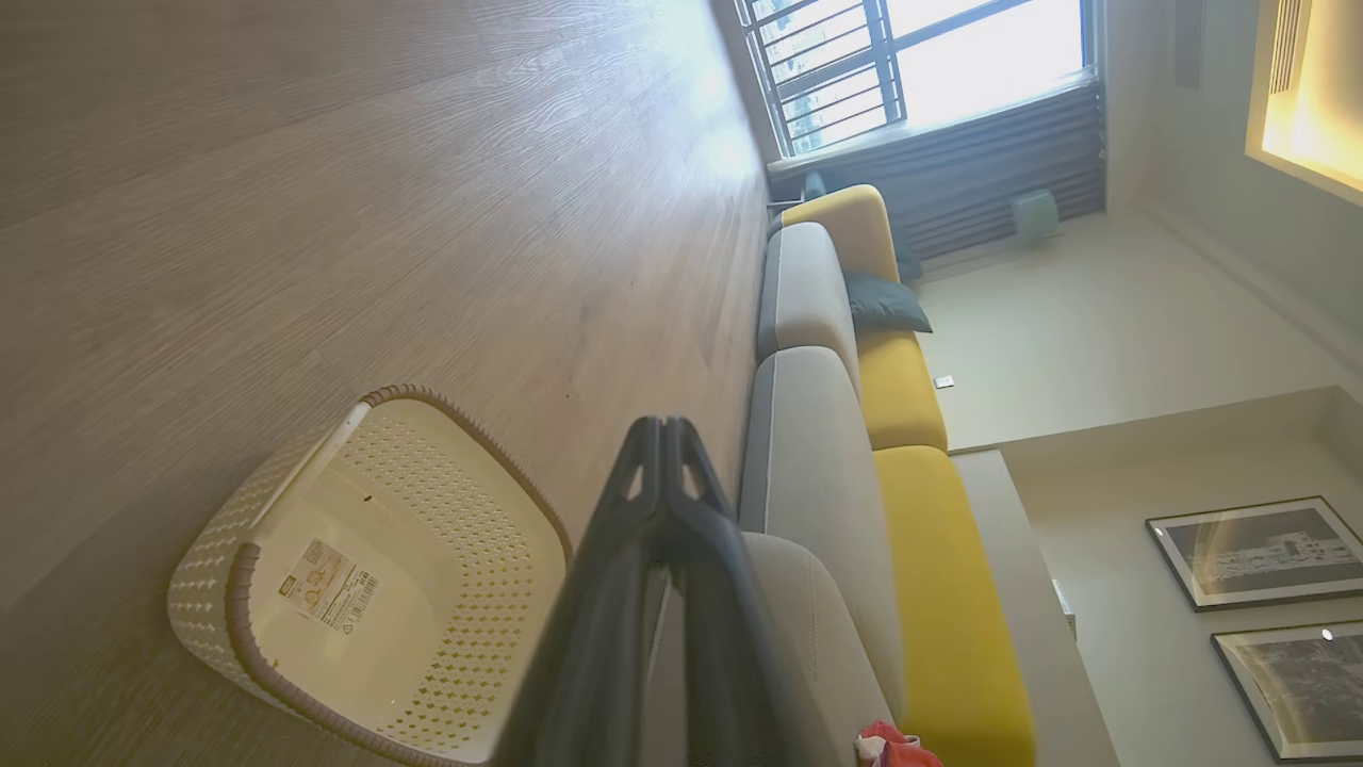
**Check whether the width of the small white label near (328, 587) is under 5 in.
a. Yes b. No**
a

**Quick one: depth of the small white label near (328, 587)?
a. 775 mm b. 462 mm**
b

